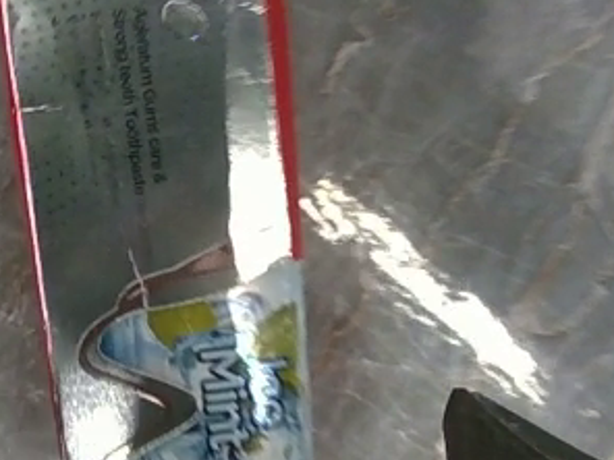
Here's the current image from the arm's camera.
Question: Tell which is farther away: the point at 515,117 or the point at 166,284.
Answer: the point at 515,117

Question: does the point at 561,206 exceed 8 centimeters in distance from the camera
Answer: yes

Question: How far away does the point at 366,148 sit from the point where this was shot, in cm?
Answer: about 19.0 centimeters

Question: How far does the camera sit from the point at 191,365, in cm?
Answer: about 14.8 centimeters

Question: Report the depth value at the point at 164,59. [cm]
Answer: about 14.5 centimeters

